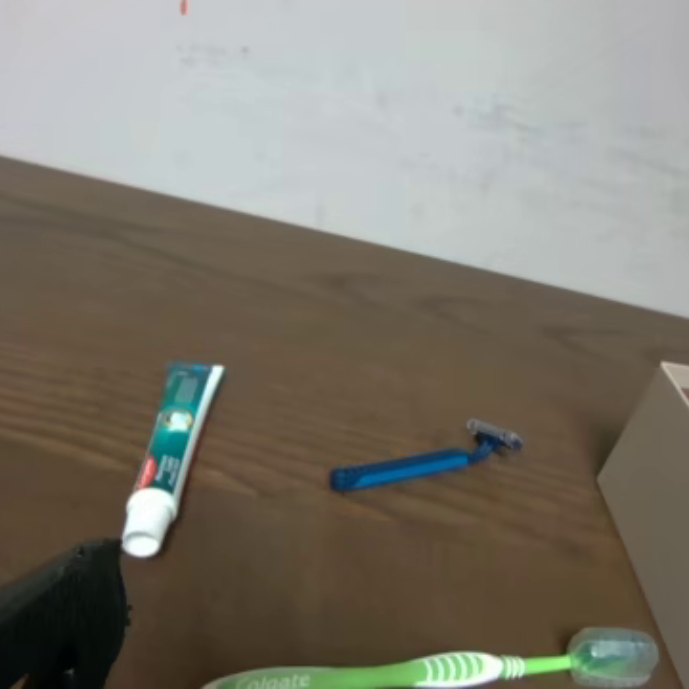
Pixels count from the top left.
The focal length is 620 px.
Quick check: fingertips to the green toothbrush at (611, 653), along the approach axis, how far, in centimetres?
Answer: 11.1
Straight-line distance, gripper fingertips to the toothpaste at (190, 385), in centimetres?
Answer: 28.0
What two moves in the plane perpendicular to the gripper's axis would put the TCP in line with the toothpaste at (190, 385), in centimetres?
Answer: 12.3 to the left, 10.0 down
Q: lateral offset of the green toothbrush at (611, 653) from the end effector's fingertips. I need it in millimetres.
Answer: 87 to the right
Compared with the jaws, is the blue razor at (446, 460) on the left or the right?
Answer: right
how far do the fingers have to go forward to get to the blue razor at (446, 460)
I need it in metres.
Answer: 0.224
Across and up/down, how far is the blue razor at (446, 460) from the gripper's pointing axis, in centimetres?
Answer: 2.1 to the right, 14.5 down
